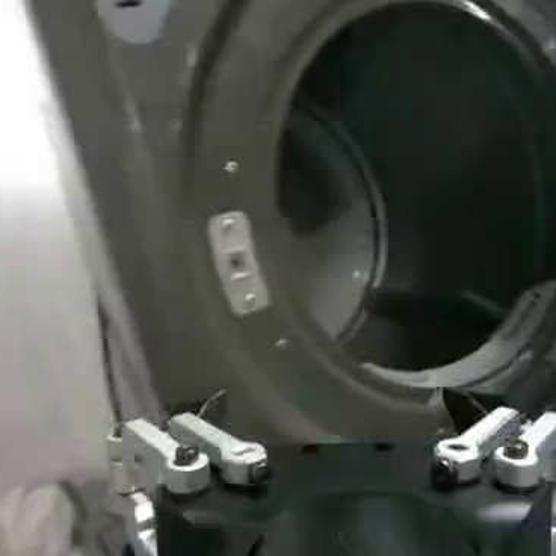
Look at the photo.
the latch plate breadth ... 1.3 in
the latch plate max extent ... 3.3 in
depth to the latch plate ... 16.3 in
